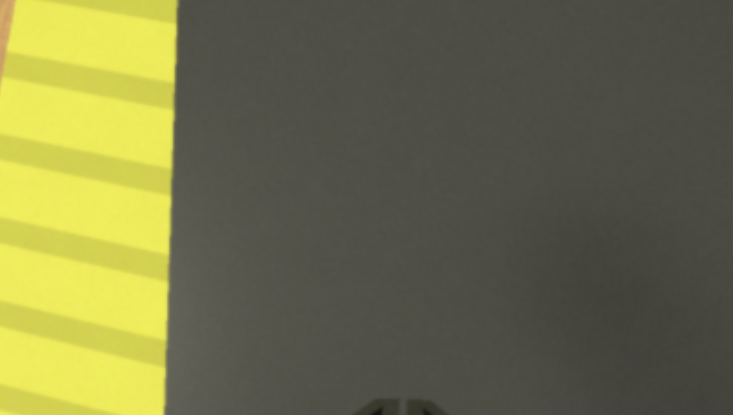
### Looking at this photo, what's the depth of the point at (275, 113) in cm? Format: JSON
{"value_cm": 45.8}

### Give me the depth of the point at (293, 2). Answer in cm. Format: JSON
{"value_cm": 45.6}

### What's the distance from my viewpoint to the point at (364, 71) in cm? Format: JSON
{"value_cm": 44.9}

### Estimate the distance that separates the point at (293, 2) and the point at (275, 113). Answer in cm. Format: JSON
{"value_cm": 4.8}

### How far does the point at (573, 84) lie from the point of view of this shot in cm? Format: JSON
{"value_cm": 43.0}

